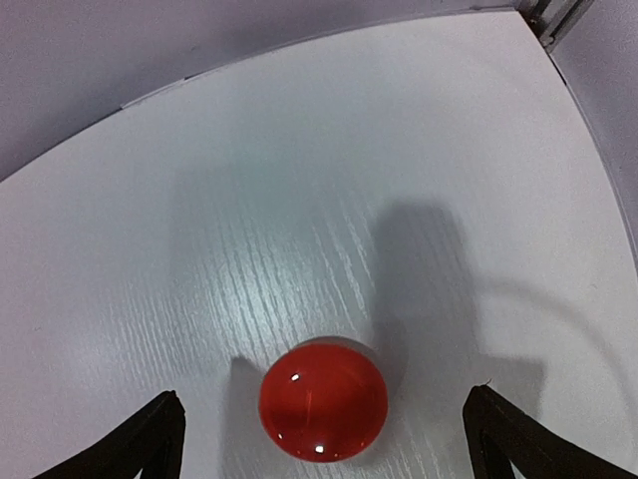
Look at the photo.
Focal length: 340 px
(1) Question for the scene: gripper goes 0.033 m ahead in its facing direction — is the closed red case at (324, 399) still beyond it?
Solution: No
